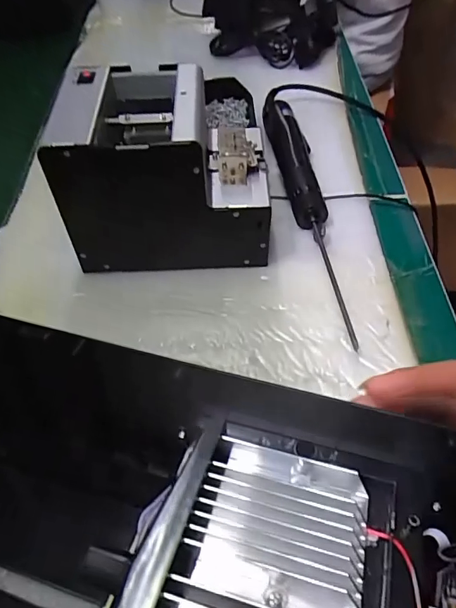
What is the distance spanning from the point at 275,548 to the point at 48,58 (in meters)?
0.783

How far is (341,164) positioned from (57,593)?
23.84 inches

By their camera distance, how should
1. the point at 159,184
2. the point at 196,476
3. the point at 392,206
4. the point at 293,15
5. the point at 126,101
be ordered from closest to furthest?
the point at 196,476
the point at 159,184
the point at 126,101
the point at 392,206
the point at 293,15

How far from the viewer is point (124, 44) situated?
80.8 cm

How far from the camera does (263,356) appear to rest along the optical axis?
0.392m

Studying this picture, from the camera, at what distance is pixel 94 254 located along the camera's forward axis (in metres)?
0.437

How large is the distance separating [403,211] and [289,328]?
8.11 inches

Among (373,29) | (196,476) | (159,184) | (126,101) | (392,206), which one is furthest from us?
(373,29)

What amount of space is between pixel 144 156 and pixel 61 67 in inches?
20.67

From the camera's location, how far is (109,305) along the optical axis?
42.6cm

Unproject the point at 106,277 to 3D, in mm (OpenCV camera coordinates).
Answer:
(-116, -25, 450)

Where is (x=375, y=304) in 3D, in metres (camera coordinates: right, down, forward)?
(0.132, 0.001, 0.419)

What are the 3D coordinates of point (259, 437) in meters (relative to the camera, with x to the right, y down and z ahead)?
(0.017, 0.072, 0.255)

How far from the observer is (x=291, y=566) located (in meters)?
0.208

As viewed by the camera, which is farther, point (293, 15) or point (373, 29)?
point (373, 29)

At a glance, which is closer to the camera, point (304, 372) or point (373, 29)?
point (304, 372)

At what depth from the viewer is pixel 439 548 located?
0.757 feet

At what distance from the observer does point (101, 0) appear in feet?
2.650

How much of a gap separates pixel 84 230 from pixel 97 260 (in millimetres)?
37

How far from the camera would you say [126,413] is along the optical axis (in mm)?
324

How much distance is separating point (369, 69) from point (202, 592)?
1.239 m

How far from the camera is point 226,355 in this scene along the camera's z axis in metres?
0.394

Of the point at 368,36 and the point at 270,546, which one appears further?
the point at 368,36
